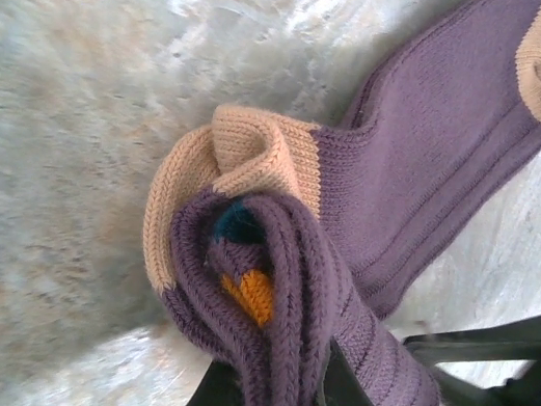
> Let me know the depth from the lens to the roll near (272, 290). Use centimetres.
7.8
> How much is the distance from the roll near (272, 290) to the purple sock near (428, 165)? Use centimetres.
9.4
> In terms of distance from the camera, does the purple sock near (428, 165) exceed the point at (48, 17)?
Yes
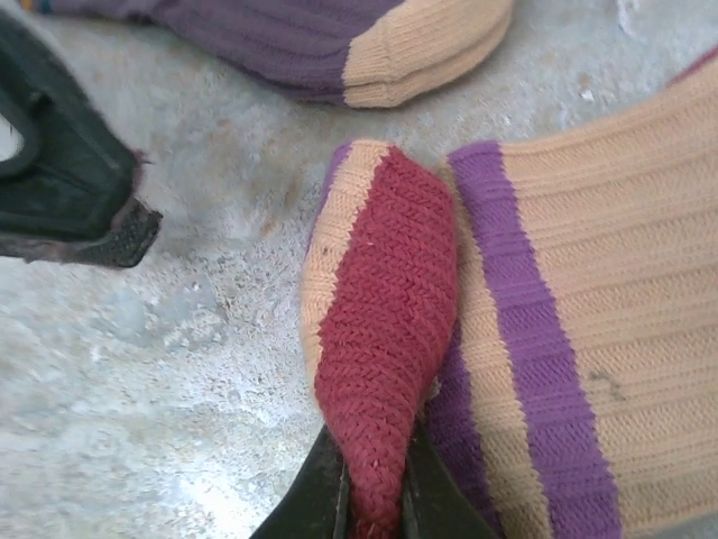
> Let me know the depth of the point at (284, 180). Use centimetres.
14.5
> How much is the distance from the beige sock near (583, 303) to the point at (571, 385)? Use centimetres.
1.9
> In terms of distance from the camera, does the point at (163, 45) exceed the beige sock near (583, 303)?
Yes
